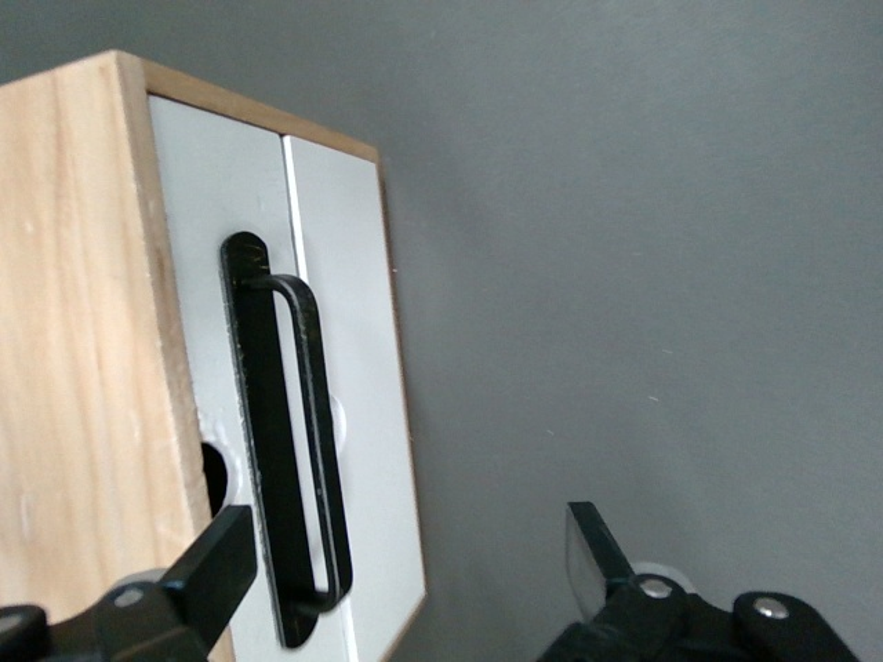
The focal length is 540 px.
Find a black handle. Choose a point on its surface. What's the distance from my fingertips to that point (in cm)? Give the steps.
Where the fingertips would meet: pixel (412, 539), depth ≈ 16.4 cm
Black handle: pixel (298, 600), depth ≈ 25.8 cm
Ahead = object depth - fingertip depth = 25.8 - 16.4 = 9.4 cm
Right of the fingertips ≈ -6.1 cm
Down from the fingertips ≈ 6.6 cm
Total distance = sqrt(ahead^2 + right^2 + down^2) = sqrt(9.4^2 + (-6.1)^2 + 6.6^2) = 13.0 cm
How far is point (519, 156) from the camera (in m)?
0.354
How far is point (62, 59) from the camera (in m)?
0.479
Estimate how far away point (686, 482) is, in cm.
34.8
